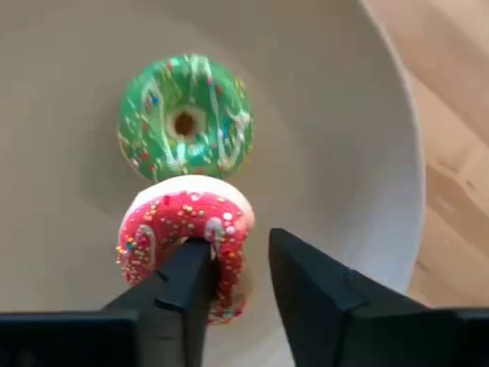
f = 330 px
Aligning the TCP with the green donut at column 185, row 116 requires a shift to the left.
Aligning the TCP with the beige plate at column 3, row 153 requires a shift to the left.
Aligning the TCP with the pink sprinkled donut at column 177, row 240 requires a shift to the left.
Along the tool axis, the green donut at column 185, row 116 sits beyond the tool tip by 0.021 m.
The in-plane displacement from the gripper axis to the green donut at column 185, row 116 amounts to 0.020 m to the left and 0.037 m up.
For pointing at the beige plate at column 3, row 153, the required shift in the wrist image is up.
